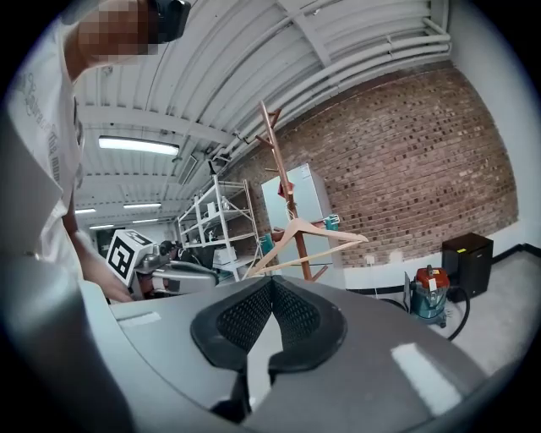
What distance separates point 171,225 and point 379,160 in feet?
20.406

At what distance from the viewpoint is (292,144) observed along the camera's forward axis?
1.697m

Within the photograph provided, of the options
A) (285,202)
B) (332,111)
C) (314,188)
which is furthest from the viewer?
(332,111)

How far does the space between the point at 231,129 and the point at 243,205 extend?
1441 mm

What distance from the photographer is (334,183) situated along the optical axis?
1400 millimetres

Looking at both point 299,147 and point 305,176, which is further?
point 299,147

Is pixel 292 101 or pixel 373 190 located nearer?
pixel 373 190

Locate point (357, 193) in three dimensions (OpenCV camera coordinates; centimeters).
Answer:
(92.6, -20.5, 125.1)

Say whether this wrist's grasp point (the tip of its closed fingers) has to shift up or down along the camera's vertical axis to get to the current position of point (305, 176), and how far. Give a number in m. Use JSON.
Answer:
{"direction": "up", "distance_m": 0.340}

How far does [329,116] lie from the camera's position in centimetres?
133.3

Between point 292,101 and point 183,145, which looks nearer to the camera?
point 292,101

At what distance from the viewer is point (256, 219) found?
88.24 inches

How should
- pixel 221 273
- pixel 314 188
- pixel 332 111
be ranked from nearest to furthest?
pixel 314 188, pixel 332 111, pixel 221 273

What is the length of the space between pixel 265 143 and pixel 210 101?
173.9cm

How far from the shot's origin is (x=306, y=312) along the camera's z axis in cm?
7.1

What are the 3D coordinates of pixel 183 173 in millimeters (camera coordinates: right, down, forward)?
(-2006, -846, 2425)

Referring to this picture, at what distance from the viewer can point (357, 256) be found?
1271mm

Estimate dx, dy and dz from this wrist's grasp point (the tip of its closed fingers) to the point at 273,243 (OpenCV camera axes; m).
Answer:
(0.008, 0.066, 0.356)

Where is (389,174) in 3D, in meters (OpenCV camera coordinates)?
(1.204, -0.386, 1.022)

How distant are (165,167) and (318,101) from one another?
328.7 cm

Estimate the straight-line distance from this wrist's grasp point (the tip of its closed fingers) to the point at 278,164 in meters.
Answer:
0.475

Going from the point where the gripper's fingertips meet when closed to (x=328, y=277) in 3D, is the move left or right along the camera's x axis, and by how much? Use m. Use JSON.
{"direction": "right", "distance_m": 0.463}

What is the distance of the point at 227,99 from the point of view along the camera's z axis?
1390 millimetres

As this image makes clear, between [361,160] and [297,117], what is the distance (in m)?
1.088

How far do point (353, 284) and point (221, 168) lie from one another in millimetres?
3062

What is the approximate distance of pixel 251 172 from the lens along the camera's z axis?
2256 mm

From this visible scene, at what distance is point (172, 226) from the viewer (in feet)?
14.176
